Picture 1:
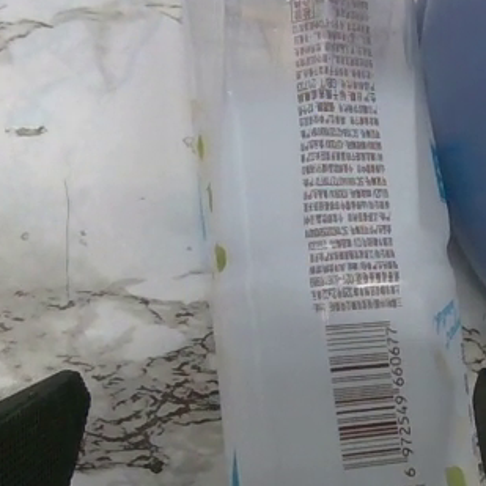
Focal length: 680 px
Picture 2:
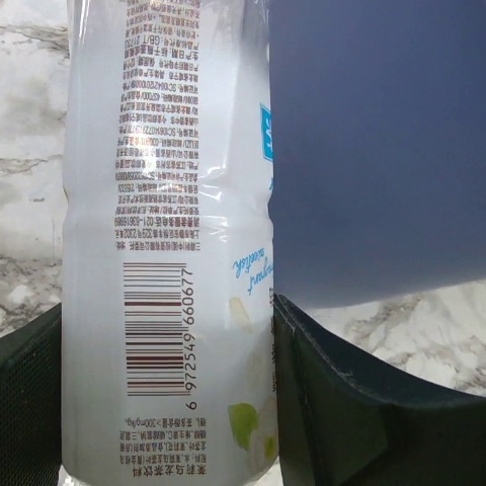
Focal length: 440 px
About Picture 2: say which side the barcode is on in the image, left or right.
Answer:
left
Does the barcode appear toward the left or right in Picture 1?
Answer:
right
